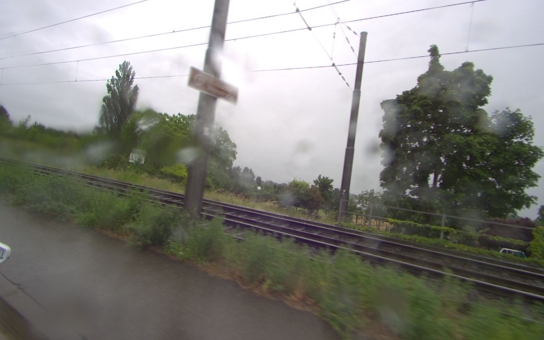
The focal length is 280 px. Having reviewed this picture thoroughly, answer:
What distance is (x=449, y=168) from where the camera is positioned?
11241 mm

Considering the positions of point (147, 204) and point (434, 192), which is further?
point (434, 192)

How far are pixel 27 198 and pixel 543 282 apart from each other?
12.7 metres

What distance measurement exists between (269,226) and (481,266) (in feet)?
20.6

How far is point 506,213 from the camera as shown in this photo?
1210 cm

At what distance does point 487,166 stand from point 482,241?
62.2 ft

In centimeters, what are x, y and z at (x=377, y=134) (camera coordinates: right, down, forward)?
(479, -190, 1288)

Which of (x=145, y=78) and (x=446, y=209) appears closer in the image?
(x=145, y=78)

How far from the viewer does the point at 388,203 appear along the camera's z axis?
1301 centimetres

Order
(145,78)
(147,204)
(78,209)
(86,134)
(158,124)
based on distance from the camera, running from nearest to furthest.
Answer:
(145,78)
(147,204)
(78,209)
(158,124)
(86,134)

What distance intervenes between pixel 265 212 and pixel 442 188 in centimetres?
773

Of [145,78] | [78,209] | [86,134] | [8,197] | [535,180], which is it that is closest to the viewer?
[145,78]

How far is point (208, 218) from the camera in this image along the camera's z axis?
894cm

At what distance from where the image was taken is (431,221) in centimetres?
1251

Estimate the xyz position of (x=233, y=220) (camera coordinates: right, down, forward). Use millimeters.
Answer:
(-1323, 1376, 9340)

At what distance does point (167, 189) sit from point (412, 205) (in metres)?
13.5

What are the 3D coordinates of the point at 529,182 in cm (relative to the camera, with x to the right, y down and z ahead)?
(962, 16, 1050)

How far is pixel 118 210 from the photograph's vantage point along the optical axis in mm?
4919

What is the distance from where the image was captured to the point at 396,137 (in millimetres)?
12288

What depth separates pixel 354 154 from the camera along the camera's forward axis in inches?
508

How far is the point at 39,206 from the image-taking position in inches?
216

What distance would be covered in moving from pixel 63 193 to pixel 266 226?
5.79 metres
